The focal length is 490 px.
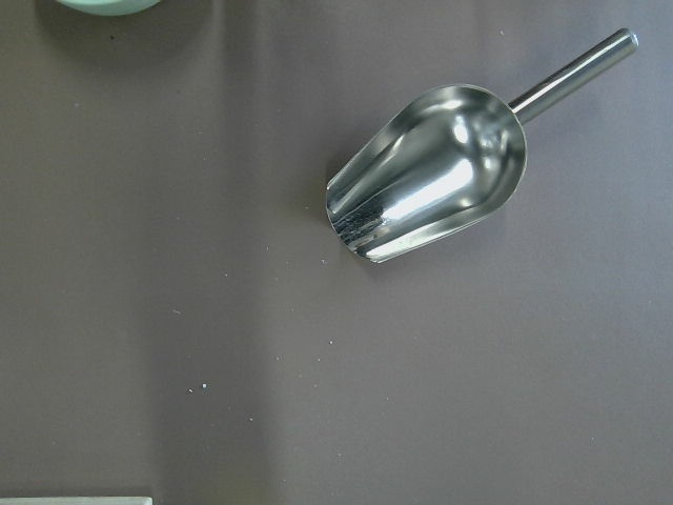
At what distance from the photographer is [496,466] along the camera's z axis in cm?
37.7

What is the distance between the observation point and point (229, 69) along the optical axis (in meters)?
0.373

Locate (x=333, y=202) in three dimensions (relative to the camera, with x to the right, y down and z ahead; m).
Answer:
(-0.003, -0.036, 0.362)

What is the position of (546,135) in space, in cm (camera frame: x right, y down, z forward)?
(16.2, -9.0, 37.8)

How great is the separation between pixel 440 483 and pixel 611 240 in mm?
231

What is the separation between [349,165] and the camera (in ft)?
1.147

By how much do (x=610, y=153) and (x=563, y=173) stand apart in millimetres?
41

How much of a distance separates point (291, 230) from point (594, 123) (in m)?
0.250

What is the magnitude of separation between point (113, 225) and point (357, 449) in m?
0.254

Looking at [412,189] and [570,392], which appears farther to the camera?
[570,392]

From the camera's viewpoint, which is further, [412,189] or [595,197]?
[595,197]

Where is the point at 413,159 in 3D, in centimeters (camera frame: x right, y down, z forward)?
(5.5, -6.6, 35.1)

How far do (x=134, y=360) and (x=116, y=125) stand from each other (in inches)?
7.07

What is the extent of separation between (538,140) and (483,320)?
14.6 centimetres

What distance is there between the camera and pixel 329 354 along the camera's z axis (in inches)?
14.75

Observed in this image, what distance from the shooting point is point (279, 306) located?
1.226 feet

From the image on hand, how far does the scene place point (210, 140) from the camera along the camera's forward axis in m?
0.373

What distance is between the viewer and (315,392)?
0.374 meters

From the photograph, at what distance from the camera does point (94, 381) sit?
0.371 m

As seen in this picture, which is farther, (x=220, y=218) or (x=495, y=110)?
(x=220, y=218)

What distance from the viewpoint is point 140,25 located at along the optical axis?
1.219ft
